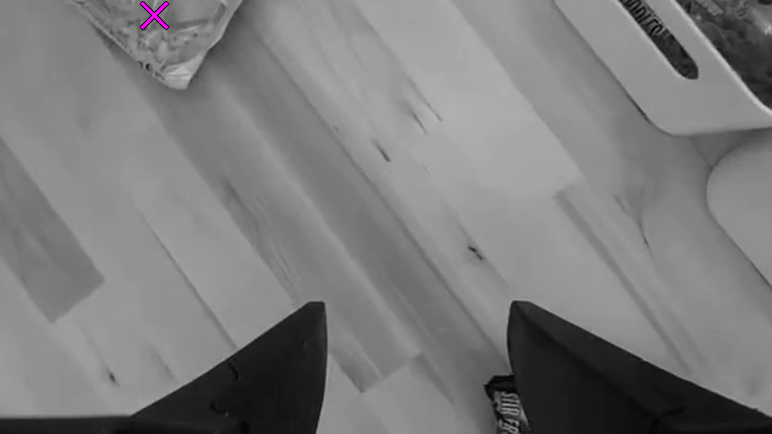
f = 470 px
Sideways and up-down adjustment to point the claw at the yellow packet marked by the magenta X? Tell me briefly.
Approximately 12.8 cm left and 8.1 cm up.
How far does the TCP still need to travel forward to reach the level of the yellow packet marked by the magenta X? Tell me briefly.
Something like 17.6 cm.
